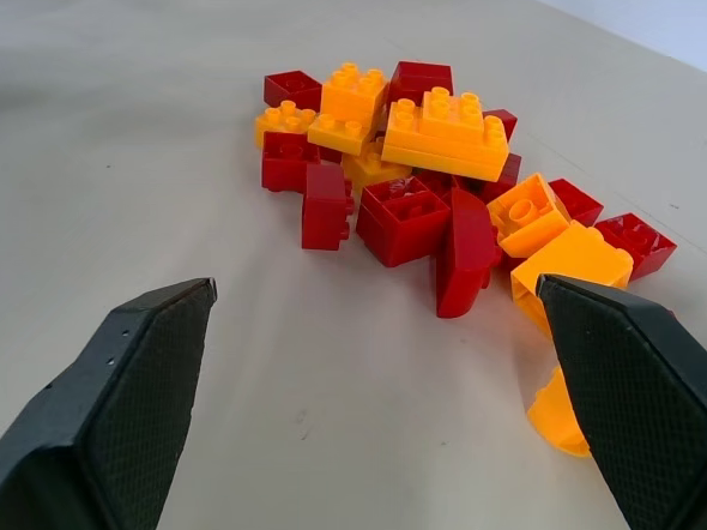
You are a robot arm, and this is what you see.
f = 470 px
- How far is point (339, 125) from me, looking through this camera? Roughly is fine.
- 25 cm.
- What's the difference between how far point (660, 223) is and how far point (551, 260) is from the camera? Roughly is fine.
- 8 cm.
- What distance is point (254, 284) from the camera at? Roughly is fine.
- 21 cm.
